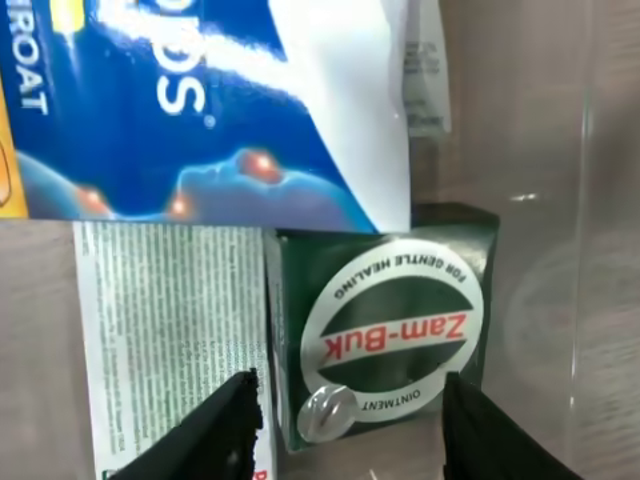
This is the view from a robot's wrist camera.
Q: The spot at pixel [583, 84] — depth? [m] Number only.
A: 0.153
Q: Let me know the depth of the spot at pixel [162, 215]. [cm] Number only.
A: 8.1
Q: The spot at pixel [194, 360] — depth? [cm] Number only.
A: 15.3
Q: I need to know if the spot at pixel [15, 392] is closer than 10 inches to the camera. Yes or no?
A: Yes
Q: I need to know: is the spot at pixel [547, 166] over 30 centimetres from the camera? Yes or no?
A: No
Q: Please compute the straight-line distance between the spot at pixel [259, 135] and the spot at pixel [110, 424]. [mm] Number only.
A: 128
